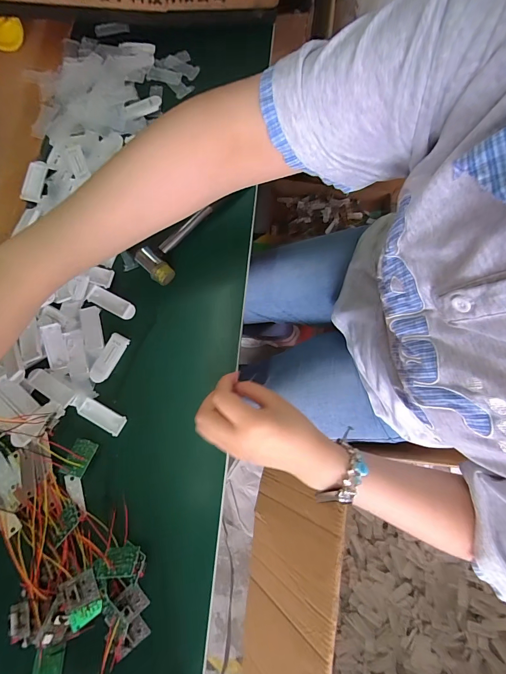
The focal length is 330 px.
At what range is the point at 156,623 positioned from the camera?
0.323 m

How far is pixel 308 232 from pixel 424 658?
1192mm

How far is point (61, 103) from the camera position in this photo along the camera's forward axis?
1.409 feet

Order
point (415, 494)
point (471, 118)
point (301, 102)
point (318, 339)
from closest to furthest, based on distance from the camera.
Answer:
point (471, 118) → point (301, 102) → point (415, 494) → point (318, 339)

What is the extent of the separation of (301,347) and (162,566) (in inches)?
16.44

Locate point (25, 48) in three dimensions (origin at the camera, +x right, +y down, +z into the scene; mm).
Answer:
(-319, -404, 461)

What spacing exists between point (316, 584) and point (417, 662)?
1.425ft

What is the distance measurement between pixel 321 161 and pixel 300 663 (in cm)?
75.0

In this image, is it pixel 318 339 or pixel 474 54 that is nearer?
pixel 474 54

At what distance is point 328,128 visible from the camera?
24.2cm

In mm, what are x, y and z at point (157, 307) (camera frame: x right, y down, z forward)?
(-113, -36, 391)

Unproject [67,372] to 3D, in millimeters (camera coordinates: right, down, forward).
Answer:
(-207, 40, 368)

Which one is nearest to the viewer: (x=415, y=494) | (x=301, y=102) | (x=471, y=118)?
(x=471, y=118)

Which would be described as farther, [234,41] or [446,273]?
[234,41]

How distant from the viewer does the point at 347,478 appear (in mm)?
302

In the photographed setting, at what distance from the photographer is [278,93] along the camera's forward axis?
0.241m

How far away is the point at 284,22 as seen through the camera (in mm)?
692

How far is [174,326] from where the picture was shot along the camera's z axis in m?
0.390

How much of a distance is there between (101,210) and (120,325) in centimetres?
15.4

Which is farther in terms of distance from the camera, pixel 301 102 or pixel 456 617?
pixel 456 617

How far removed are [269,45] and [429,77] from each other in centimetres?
41.9

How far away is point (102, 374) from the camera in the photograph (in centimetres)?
37.0

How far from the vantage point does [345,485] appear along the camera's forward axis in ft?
0.987
